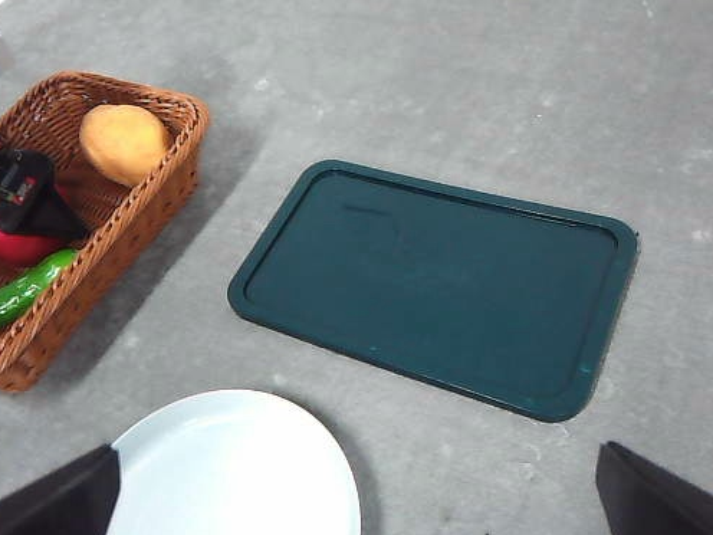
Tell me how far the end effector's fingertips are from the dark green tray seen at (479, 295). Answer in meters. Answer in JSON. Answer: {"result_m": 0.338}
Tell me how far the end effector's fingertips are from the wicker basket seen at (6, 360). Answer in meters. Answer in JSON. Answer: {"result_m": 0.370}
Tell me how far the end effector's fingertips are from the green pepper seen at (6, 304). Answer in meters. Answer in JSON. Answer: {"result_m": 0.438}
